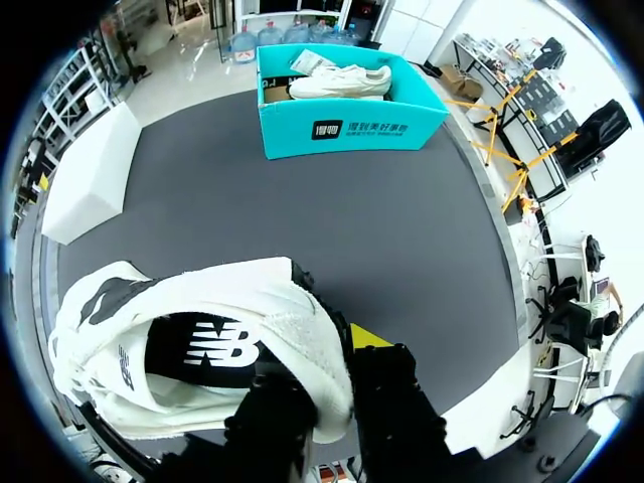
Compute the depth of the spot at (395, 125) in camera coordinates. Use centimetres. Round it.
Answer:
Measured from the camera, the spot at (395, 125) is 39 cm away.
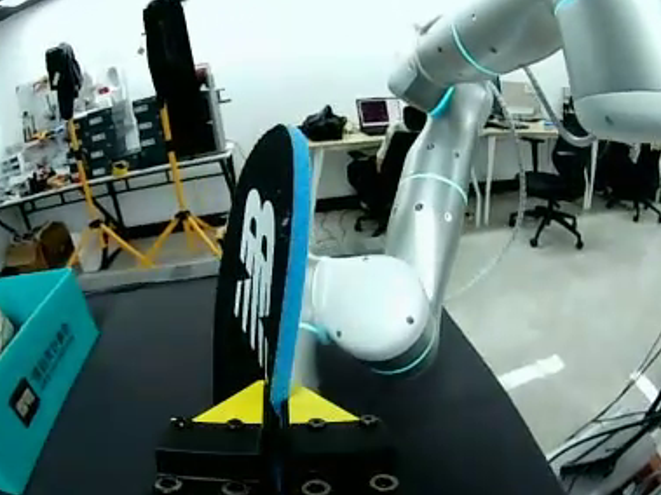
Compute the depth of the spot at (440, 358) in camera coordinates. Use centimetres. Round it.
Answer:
Measured from the camera, the spot at (440, 358) is 56 cm away.
